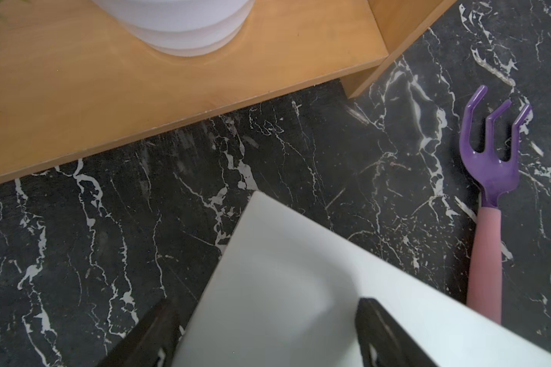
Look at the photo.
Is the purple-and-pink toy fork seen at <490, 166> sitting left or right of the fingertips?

Right.

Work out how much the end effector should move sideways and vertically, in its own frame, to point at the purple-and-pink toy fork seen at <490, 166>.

Right 219 mm, down 25 mm.

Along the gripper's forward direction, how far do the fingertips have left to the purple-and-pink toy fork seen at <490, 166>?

Around 164 mm.

